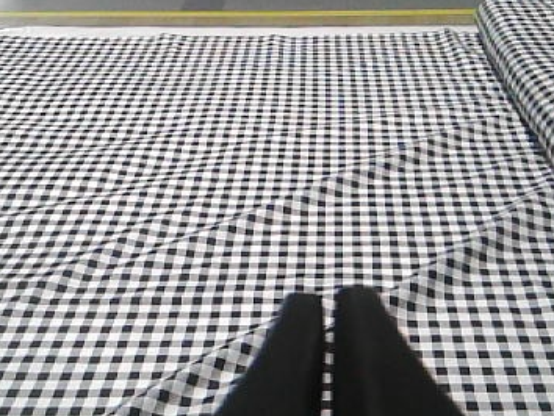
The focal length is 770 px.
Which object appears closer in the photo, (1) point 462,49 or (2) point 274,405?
(2) point 274,405

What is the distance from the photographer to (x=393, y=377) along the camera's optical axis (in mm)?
90

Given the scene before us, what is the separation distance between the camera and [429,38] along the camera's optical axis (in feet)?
4.563

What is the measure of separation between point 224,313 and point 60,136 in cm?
47.6

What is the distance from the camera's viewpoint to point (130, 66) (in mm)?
1339

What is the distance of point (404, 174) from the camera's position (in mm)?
991

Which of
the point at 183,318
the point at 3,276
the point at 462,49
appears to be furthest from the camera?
the point at 462,49

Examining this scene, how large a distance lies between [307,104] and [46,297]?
521 mm

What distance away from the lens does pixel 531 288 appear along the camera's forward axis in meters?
0.794

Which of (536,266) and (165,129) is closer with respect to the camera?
(536,266)

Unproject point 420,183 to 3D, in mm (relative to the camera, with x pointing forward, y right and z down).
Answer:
(970, 182, -30)

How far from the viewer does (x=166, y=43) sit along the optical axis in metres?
1.429

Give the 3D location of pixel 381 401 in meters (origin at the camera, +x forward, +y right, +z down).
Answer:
(0.085, 0.011, 0.021)

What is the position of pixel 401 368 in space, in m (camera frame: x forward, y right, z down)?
(0.093, 0.015, 0.019)

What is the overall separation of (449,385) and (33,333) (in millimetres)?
400

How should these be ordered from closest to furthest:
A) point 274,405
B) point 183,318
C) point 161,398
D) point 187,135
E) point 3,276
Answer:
point 274,405 → point 161,398 → point 183,318 → point 3,276 → point 187,135

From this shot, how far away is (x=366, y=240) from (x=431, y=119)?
1.023 feet

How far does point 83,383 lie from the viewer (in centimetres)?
72.1

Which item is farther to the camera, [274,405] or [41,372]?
[41,372]

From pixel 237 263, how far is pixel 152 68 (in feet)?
1.935

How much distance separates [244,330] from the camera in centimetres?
76.6

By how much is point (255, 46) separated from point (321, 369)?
134.7 cm

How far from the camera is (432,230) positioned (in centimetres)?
88.7
